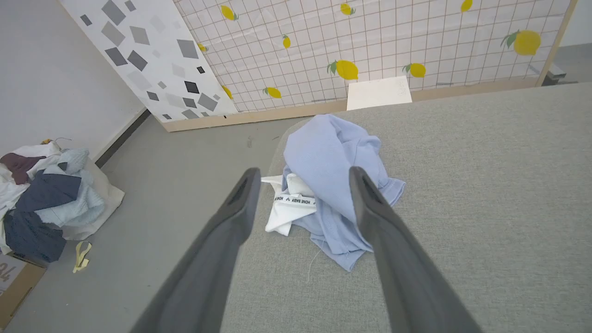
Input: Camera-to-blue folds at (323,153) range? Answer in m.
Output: Around 0.266 m.
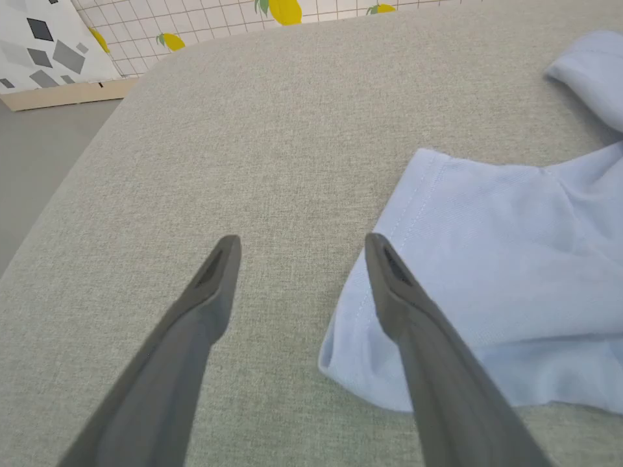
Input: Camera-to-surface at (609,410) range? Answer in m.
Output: Around 0.128 m.
